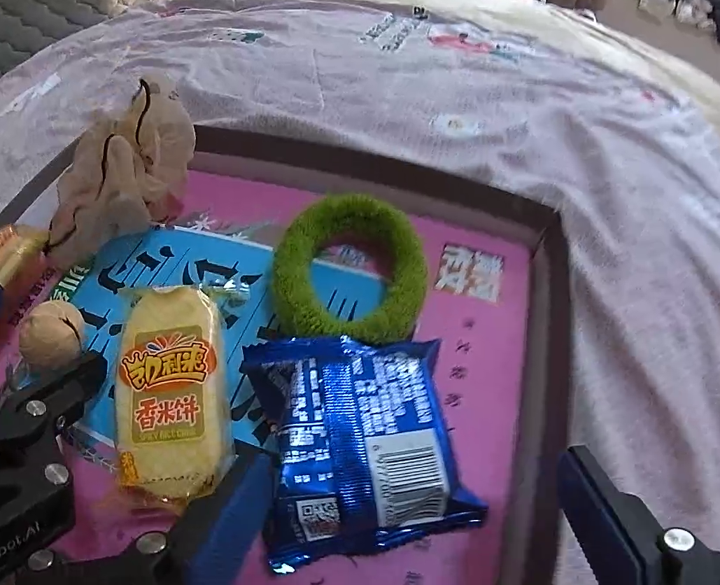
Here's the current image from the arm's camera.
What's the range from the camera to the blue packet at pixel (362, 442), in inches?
Roughly 4.7 inches from the viewpoint.
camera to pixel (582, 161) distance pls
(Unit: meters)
Roughly 0.274 meters from the viewpoint.
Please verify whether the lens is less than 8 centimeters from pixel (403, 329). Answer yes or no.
No
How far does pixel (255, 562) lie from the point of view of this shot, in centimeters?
The depth is 11.7 centimeters.
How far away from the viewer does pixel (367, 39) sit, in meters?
About 0.422 meters.
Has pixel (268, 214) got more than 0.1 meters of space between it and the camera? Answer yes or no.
Yes
